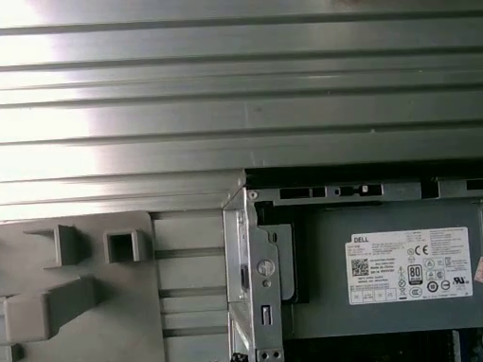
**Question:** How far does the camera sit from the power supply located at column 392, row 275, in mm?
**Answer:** ~227 mm

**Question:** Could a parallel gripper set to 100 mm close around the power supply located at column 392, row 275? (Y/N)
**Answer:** Y

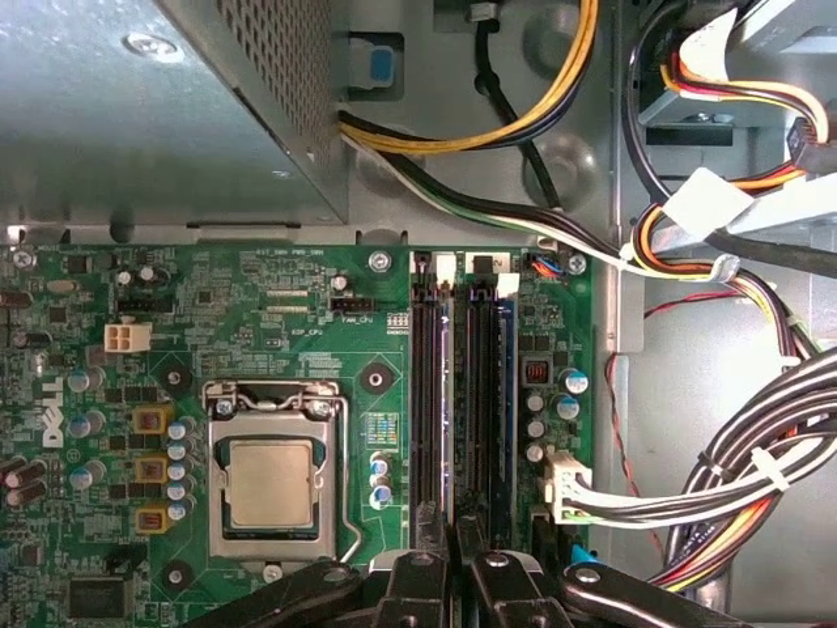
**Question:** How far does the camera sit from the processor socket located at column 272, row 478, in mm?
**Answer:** ~188 mm

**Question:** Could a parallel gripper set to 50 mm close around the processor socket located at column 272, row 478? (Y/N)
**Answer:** Y

